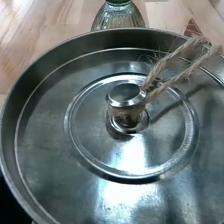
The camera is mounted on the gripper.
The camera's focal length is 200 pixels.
With respect to the gripper tips, the lateral displacement of the metal tin @ 135,125 is 4 millimeters right.
In the gripper frame, the vertical correction needed to align with the metal tin @ 135,125 is 18 millimeters up.
From the viewpoint of this photo, the metal tin @ 135,125 is 94 millimeters away.
